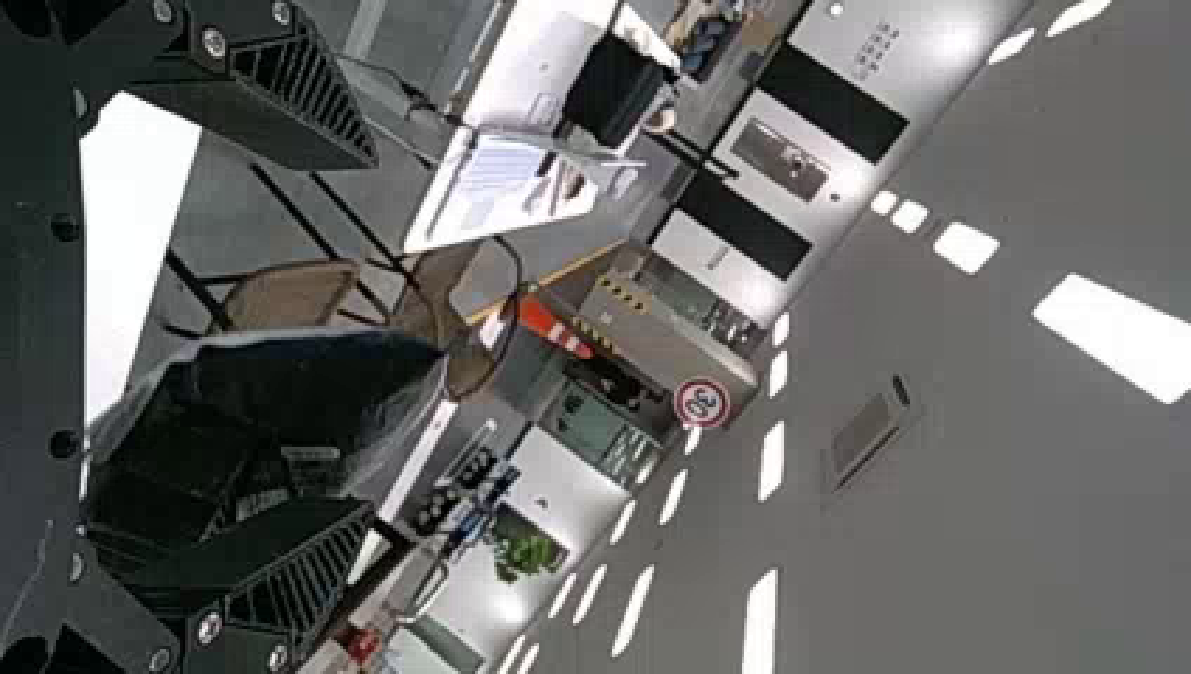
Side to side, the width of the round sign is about 0.46 m.
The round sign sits 5.28 m from the camera.
